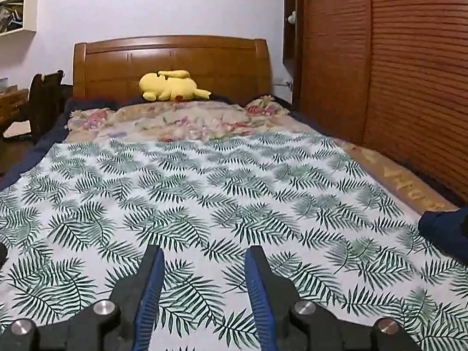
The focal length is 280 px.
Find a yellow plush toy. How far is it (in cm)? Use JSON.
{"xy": [175, 85], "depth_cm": 178.0}
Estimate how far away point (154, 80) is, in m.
1.748
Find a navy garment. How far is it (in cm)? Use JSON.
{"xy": [441, 228], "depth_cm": 45.7}
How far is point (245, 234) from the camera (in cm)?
60.1
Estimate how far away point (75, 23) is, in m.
1.736
